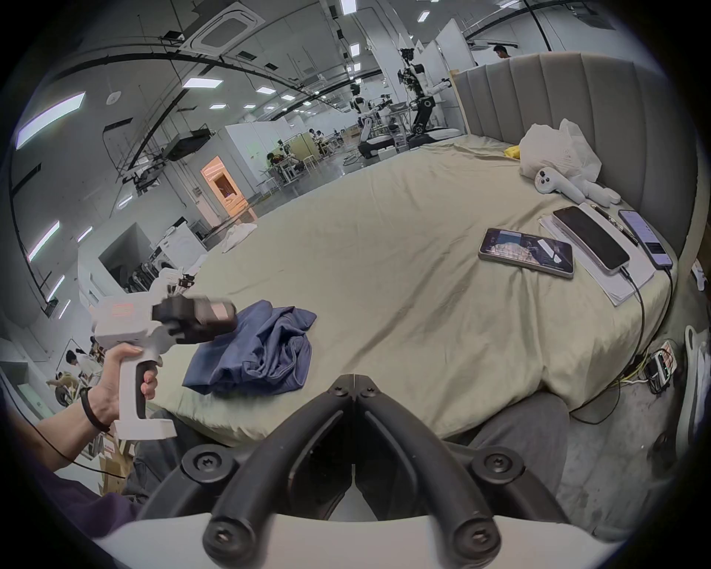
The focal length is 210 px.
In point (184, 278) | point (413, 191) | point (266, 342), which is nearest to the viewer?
point (266, 342)

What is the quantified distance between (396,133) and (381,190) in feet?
13.743

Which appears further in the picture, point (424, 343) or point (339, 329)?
point (339, 329)

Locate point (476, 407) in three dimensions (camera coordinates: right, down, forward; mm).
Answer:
(114, 116, 156)

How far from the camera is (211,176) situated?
5.631m

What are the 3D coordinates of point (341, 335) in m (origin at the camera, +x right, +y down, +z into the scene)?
(-0.020, 0.069, 0.284)

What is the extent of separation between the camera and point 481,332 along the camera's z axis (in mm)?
205

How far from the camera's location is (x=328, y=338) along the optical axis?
28.8cm

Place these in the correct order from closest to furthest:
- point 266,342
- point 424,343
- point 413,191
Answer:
point 424,343, point 266,342, point 413,191

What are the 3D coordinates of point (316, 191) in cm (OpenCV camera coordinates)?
(-19.7, -47.4, 98.9)

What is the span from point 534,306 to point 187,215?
8.699 meters

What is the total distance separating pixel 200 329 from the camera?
0.224 metres

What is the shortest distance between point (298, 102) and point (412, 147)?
599.9 cm

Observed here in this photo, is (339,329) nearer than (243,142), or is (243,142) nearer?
(339,329)

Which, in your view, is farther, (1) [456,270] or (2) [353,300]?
(2) [353,300]

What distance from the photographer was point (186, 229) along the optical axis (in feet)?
7.287

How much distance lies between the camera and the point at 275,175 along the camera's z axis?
557.6cm

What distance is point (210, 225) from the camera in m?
6.135

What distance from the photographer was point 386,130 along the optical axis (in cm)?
354.2

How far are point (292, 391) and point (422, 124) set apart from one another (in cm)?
289.4

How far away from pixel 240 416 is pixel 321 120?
775.3cm

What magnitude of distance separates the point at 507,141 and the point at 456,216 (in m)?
0.619

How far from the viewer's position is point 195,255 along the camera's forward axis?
2341 mm
